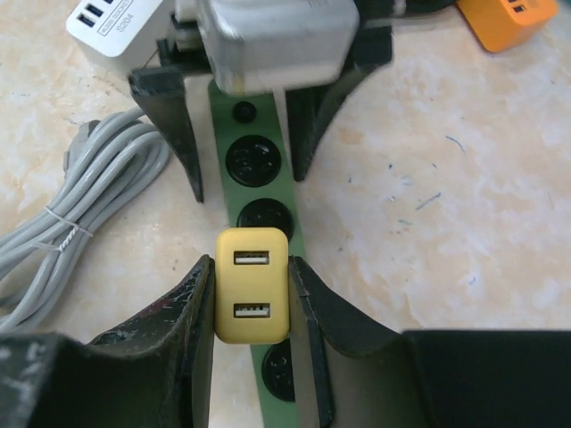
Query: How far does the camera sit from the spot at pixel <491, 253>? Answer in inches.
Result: Approx. 11.6 inches.
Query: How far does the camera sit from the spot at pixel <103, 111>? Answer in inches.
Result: Approx. 11.1 inches.
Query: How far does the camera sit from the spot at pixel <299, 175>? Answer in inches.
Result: Approx. 10.6 inches.
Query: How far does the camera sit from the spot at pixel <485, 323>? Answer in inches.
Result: Approx. 11.1 inches.
